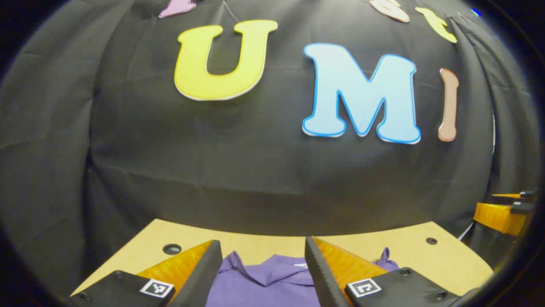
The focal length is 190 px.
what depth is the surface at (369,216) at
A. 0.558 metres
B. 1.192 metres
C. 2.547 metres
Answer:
A
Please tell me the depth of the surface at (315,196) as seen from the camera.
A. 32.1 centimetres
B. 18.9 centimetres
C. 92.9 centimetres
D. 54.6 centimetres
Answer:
D
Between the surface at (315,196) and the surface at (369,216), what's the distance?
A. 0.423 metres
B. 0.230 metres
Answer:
B
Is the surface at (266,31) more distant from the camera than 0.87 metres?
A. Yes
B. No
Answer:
B
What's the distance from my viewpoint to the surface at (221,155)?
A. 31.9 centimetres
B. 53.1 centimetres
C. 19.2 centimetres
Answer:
B
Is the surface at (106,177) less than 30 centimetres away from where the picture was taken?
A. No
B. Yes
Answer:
A
